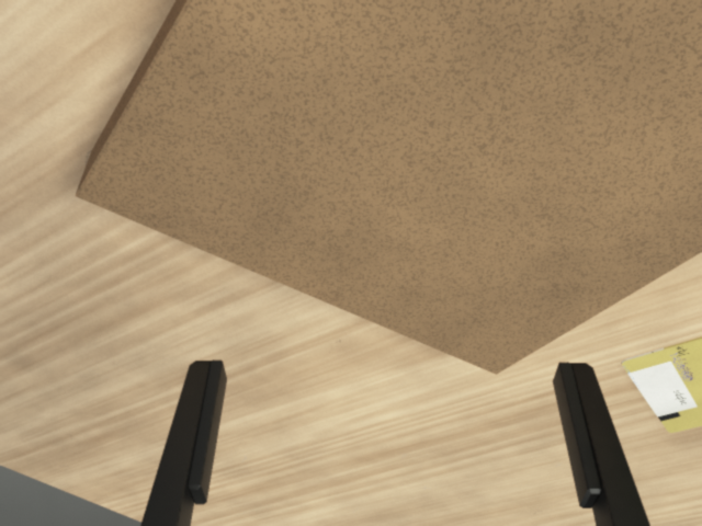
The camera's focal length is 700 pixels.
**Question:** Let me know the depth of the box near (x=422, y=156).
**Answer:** Close to 0.201 m.

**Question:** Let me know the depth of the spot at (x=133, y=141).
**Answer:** Close to 0.197 m.

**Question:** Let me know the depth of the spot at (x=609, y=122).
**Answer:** Close to 0.191 m.

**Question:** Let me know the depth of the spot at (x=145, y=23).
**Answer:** Close to 0.194 m.

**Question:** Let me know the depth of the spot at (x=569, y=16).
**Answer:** Close to 0.167 m.

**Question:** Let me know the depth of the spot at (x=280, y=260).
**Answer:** Close to 0.237 m.

